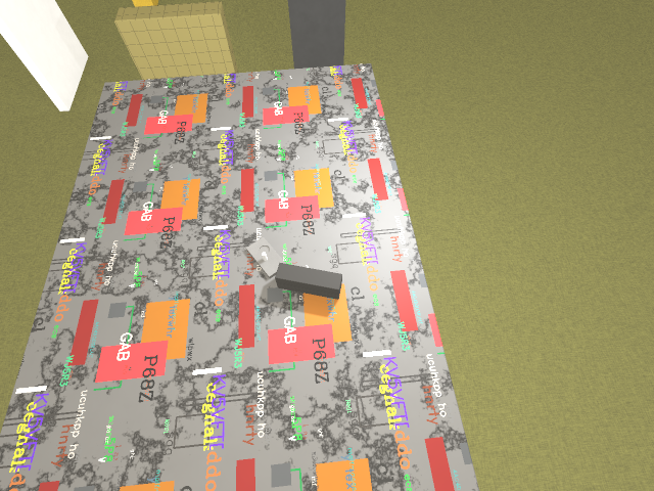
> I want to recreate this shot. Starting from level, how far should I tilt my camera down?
About 60 deg.
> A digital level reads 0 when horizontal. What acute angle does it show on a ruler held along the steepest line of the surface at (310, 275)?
About 0 deg.
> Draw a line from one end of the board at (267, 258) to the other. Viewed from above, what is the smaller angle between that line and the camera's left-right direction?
About 51 deg.
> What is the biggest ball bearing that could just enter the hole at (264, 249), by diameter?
About 2.6 centimeters.
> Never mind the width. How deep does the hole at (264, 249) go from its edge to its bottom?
About 0.3 centimeters.
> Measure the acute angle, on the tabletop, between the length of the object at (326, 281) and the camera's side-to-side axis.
About 12 deg.
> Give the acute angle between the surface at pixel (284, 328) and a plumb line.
About 90 deg.
